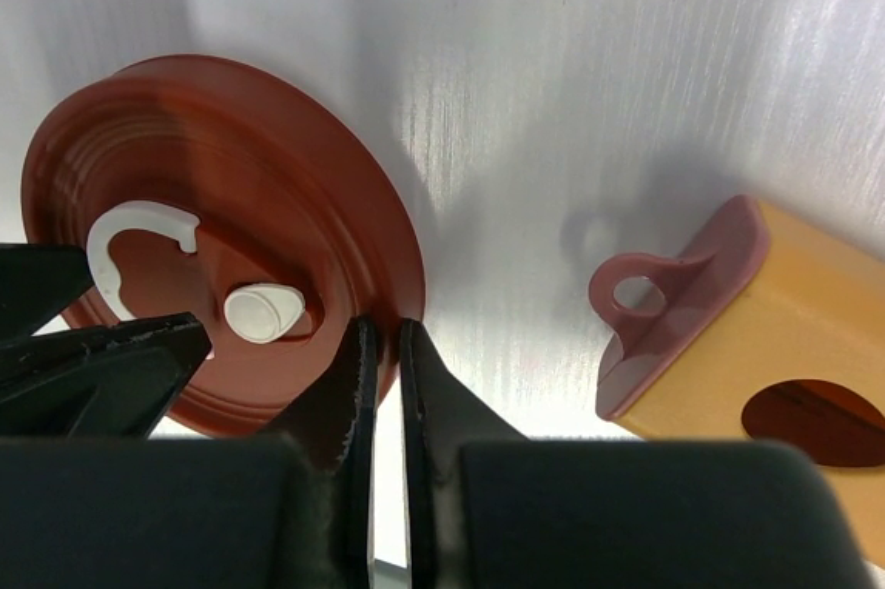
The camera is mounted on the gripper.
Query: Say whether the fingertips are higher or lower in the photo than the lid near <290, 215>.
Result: Lower.
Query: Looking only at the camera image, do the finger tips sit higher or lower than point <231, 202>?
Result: Lower.
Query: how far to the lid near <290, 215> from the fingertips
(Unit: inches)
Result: Roughly 1.5 inches.
